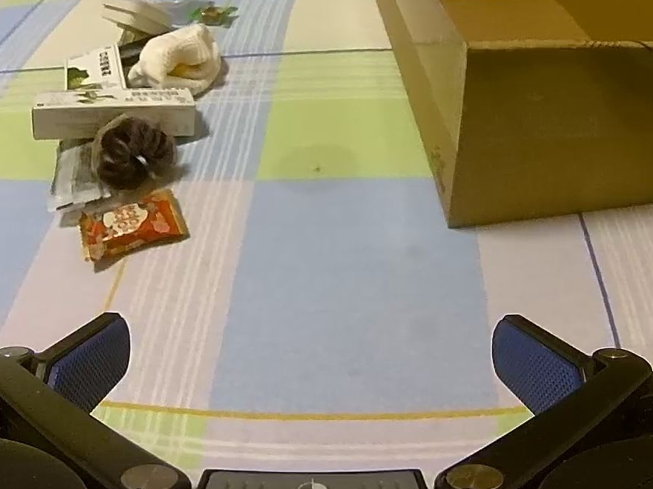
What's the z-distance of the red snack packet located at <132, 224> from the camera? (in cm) Roughly 34.1 centimetres.
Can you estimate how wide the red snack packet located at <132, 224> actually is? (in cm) It measures about 3.2 centimetres.
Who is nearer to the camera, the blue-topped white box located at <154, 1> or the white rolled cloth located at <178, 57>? the white rolled cloth
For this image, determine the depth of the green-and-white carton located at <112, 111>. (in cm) Around 38.6 centimetres.
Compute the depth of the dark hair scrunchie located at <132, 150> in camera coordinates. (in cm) The dark hair scrunchie located at <132, 150> sits about 36.3 centimetres away.
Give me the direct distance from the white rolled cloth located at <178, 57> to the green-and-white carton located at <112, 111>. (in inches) 3.4 inches or so.
